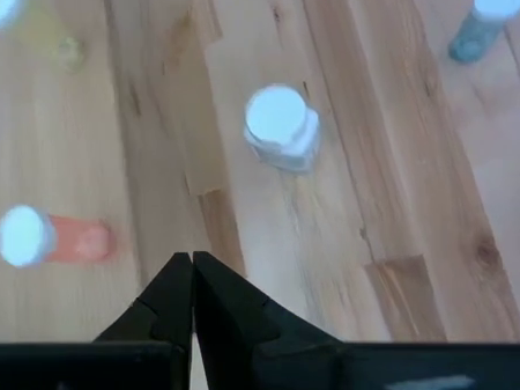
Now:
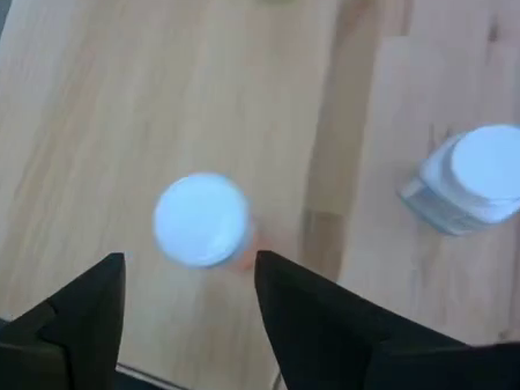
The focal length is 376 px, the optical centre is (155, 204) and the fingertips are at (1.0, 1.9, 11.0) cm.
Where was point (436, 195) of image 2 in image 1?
[260, 150]
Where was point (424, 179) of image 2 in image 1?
[250, 143]
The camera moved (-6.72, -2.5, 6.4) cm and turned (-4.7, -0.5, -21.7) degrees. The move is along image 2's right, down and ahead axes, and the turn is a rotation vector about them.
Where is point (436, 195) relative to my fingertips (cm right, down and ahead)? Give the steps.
Same point in image 1: (260, 150)
Lens distortion: small
With the camera's turn undone = (260, 150) rotated by (4.7, 0.5, 21.7) degrees = (283, 163)
Disparity in x = 283 - 436 = -153 px
Pixels from centre = 283 - 155 = 128 px
Depth = (focal length * move right - pixels from centre * move ahead) / disparity = (376 * (-6.72) - 128 * 6.4) / (-153) = (-2526.72 - 819.2) / (-153) = -3345.92 / (-153) = 21.9 cm
Right of the camera: about 16.6 cm
Down from the camera: about -0.5 cm
Offset = (right, down, depth) - fingertips = (16.6, -0.5, 21.9) - (1.0, 1.9, 11.0) = (15.6, -2.4, 10.9) cm
If I closed now, would that point be between the fingertips? no
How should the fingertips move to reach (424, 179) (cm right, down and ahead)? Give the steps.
Same point in image 1: (250, 143)
Lens distortion: small
With the camera's turn undone = (250, 143) rotated by (4.7, 0.5, 21.7) degrees = (277, 152)
Disparity in x = 277 - 424 = -147 px
Pixels from centre = 277 - 155 = 122 px
Depth = (focal length * move right - pixels from centre * move ahead) / disparity = (376 * (-6.72) - 122 * 6.4) / (-147) = (-2526.72 - 780.8) / (-147) = -3307.52 / (-147) = 22.5 cm
Right of the camera: about 16.4 cm
Down from the camera: about -1.5 cm
Offset = (right, down, depth) - fingertips = (16.4, -1.5, 22.5) - (1.0, 1.9, 11.0) = (15.4, -3.4, 11.5) cm
If I closed now, would that point be between the fingertips? no
